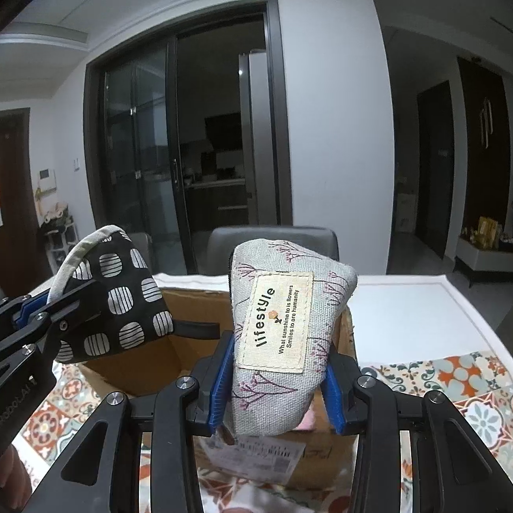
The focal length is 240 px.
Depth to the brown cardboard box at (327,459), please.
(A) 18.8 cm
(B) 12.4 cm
B
